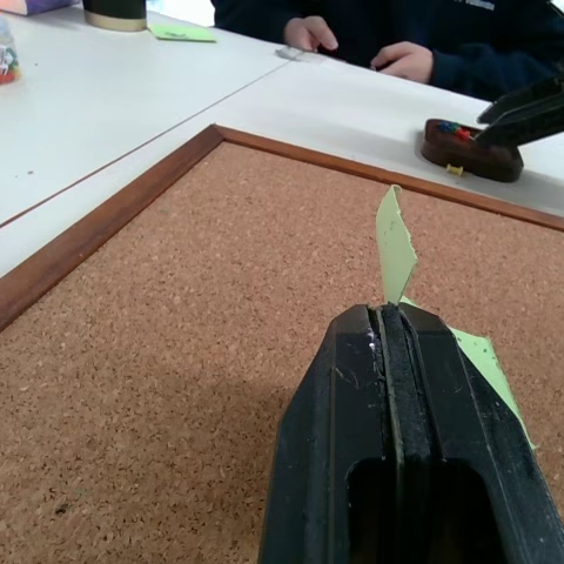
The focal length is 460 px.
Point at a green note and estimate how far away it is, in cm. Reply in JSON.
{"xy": [162, 29], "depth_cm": 54.6}
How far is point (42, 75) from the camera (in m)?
0.366
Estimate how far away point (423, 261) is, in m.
0.246
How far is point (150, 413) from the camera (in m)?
0.144
